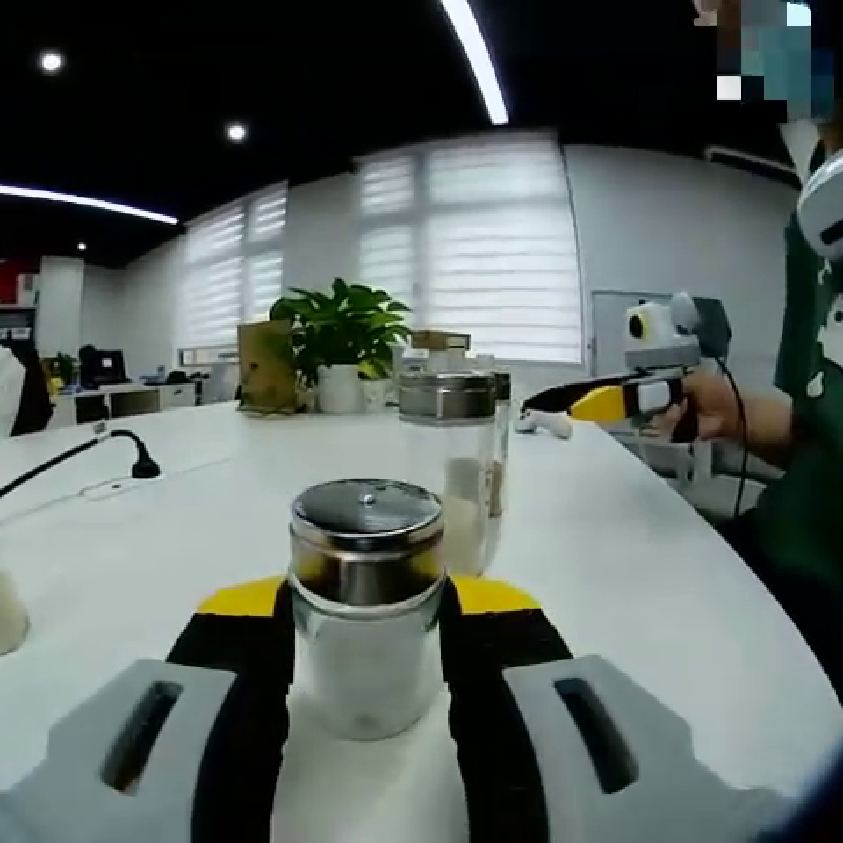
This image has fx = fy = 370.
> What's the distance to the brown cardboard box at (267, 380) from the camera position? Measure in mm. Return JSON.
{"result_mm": 923}
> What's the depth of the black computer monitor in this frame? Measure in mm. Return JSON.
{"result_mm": 2553}
